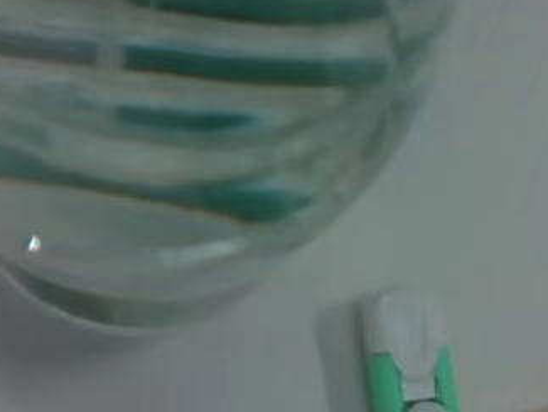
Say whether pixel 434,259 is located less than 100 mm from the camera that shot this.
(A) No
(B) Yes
A
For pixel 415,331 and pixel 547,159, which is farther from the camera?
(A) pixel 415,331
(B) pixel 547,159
B
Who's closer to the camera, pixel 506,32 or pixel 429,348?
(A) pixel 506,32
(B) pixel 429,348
B
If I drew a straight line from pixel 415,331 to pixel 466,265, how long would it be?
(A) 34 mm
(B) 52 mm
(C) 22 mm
C
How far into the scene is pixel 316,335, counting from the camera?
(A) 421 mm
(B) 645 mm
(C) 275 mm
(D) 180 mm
D
